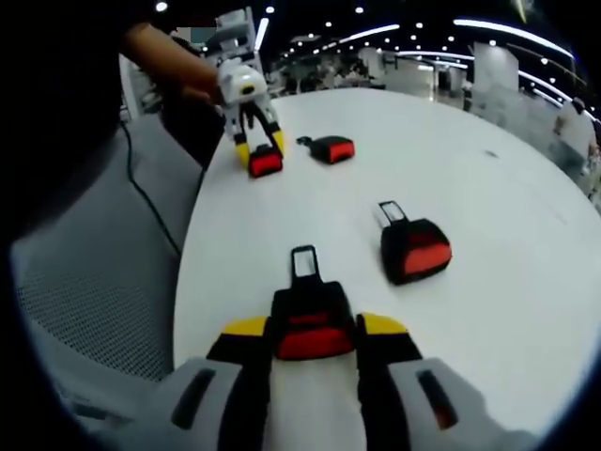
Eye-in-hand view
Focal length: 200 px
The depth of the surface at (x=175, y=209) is 9.9 inches.
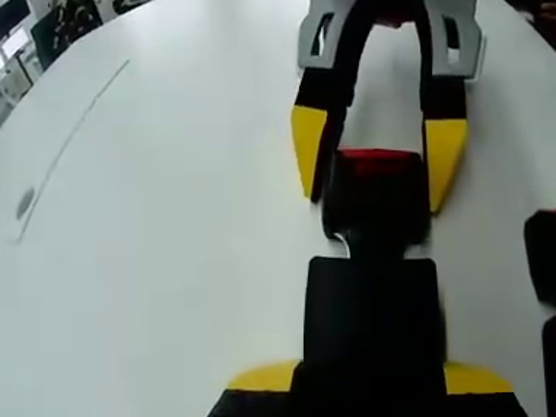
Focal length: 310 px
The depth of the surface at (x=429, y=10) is 4.7 inches.
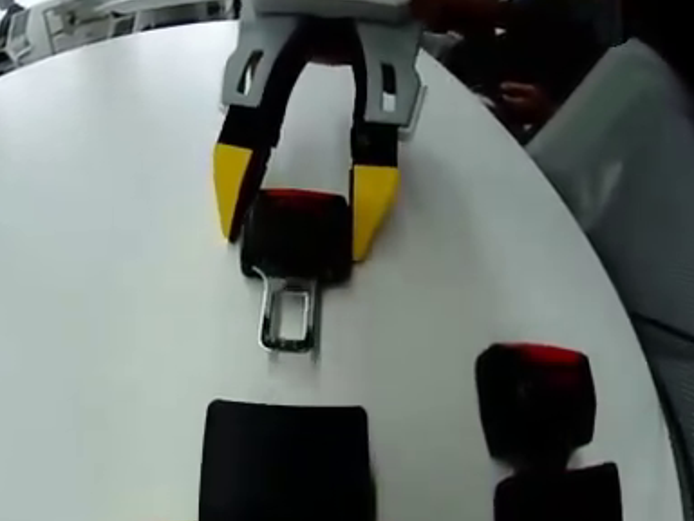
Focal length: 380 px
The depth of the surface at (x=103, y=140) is 10.1 inches.
